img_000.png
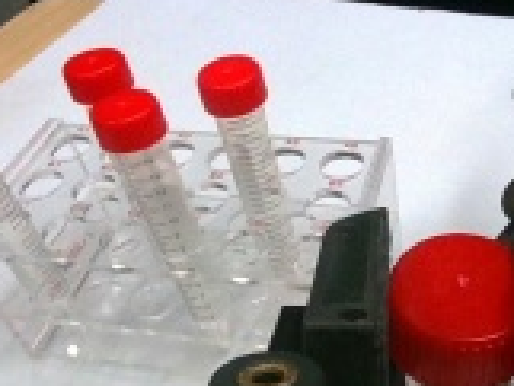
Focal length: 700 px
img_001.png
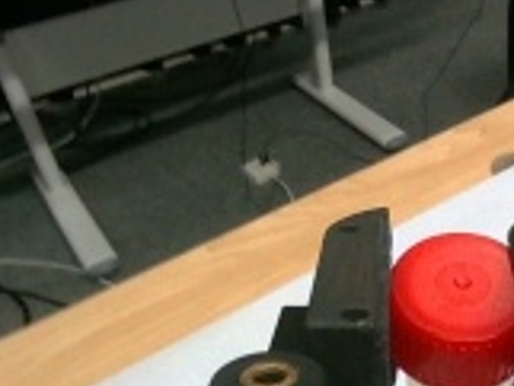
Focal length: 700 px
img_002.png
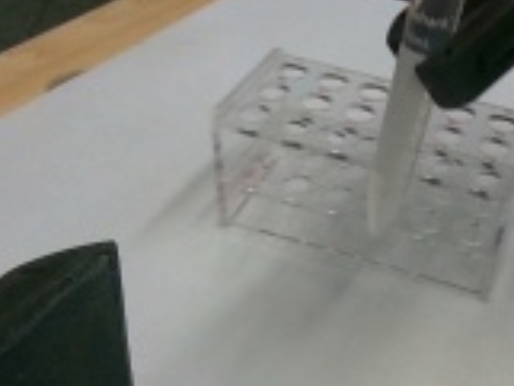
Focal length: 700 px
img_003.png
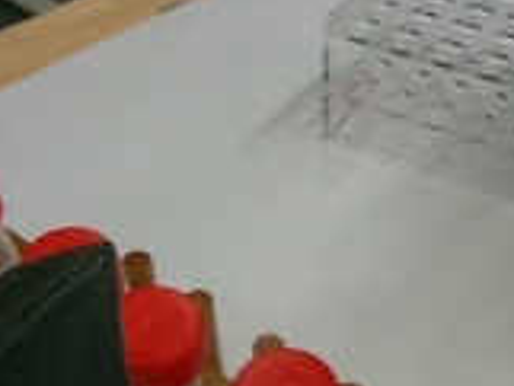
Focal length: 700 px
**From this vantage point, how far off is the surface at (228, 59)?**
Close to 0.481 meters.

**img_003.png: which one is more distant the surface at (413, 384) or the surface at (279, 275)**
The farther one is the surface at (279, 275).

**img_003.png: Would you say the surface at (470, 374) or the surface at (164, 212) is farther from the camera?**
The surface at (164, 212) is further.

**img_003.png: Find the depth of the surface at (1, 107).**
0.448 meters.

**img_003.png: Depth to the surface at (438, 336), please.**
0.295 meters, roughly.

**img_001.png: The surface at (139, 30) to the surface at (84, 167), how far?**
About 0.392 meters, straight-line.

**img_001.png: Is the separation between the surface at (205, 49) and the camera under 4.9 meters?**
yes

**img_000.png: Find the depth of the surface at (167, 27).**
The camera is 0.542 meters from the surface at (167, 27).

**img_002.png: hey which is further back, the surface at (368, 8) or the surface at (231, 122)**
The surface at (368, 8), by depth.

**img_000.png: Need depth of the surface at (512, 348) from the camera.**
About 0.079 meters.

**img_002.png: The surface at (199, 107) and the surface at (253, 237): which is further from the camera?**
I'd go with the surface at (199, 107).

